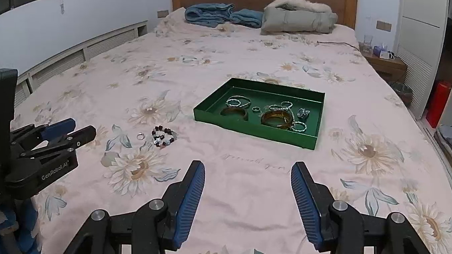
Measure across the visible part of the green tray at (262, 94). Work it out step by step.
Physical span: about 30.9 cm
Opposite edges: (207, 97), (320, 122)
Span in pixels = sqrt((320 - 207)^2 + (122 - 97)^2) = 116 px
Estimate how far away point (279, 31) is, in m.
1.369
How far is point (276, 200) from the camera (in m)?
0.310
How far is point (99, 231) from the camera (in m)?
0.051
